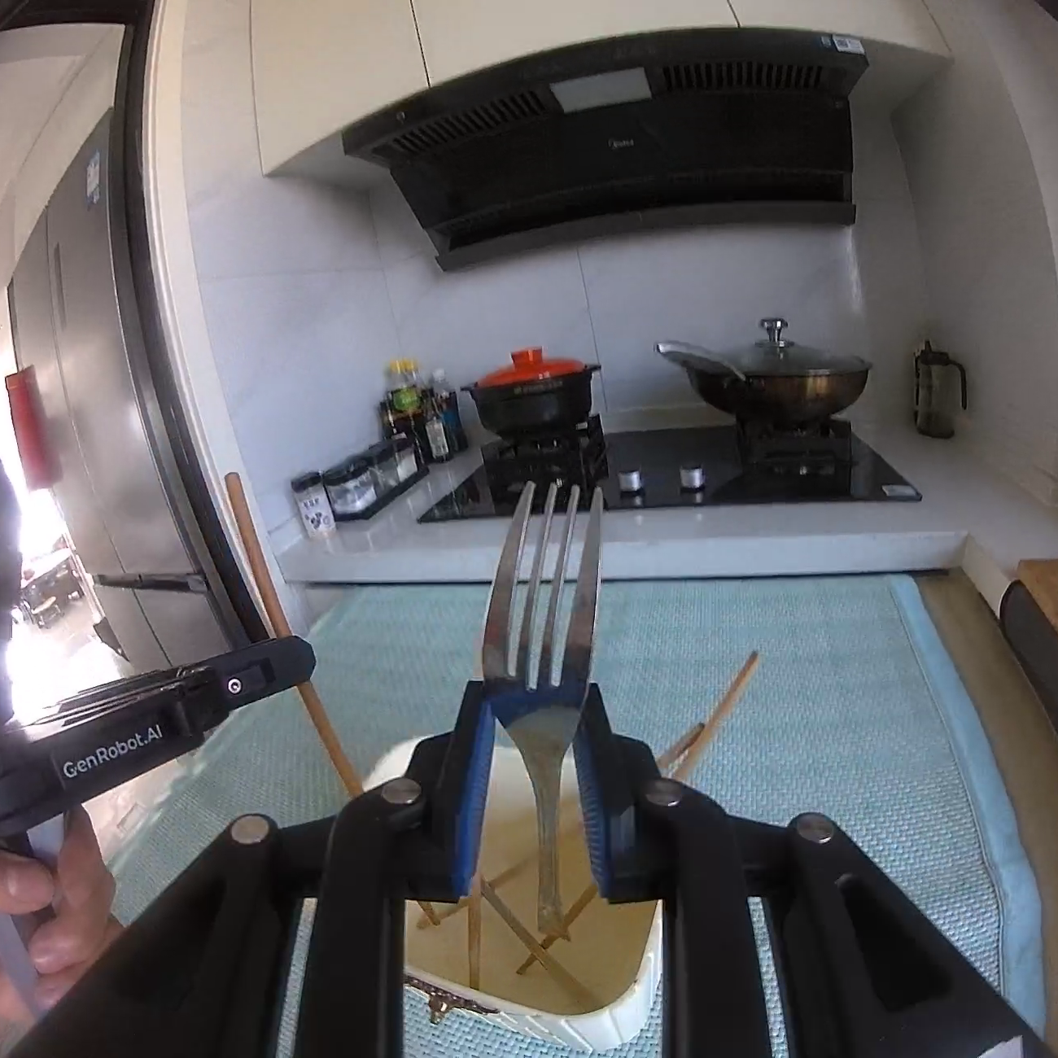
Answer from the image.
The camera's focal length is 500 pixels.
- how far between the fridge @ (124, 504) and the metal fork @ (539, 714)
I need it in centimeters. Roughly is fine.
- Around 114 cm, point to point.
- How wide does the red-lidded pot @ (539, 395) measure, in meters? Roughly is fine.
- 0.20 m
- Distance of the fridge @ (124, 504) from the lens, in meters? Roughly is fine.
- Close to 0.81 m.
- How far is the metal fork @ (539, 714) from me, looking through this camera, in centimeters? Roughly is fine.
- 11 cm or so.
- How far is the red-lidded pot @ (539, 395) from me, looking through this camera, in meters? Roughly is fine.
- Depth: 0.77 m.
